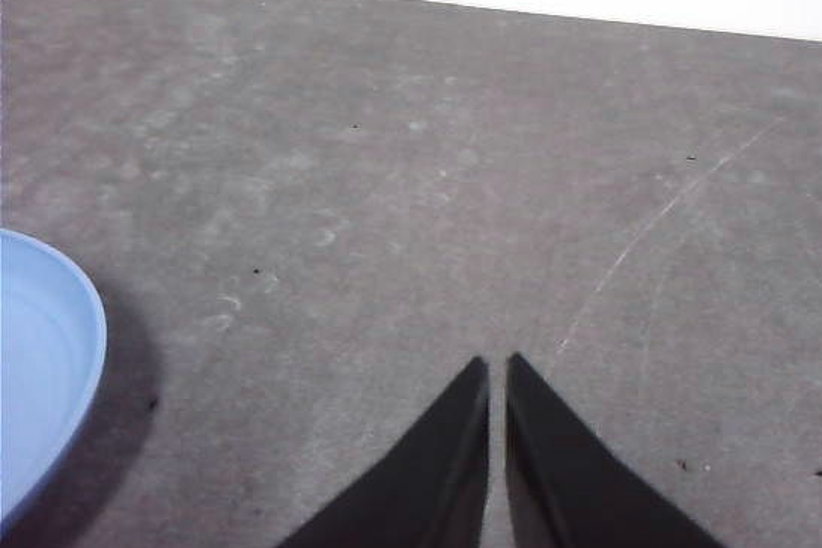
- How far forward until the jaws are level with the blue plate at <39, 371>?
- about 11.3cm
- Which way is the blue plate at <39, 371> from the gripper, left or right?
- left
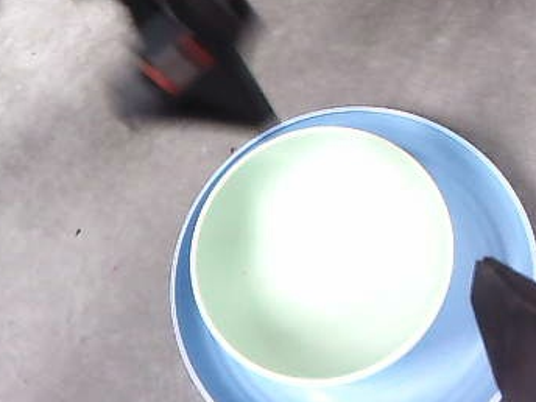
- How far forward until the jaws are level with the plate at <416, 377>?
- about 18.3cm
- Which way is the bowl at <321, 253> from the gripper, left or right?
- right
